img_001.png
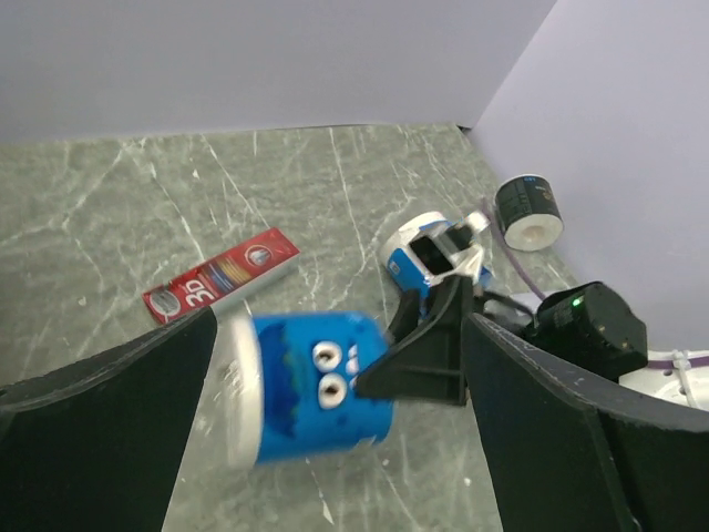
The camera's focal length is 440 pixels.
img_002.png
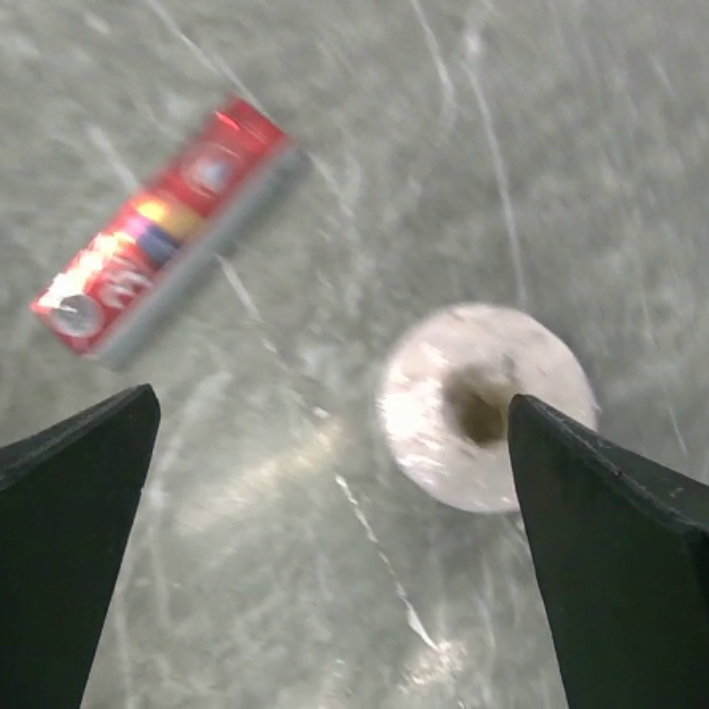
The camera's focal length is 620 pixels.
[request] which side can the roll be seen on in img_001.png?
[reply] Right.
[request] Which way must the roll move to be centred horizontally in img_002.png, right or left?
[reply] Left.
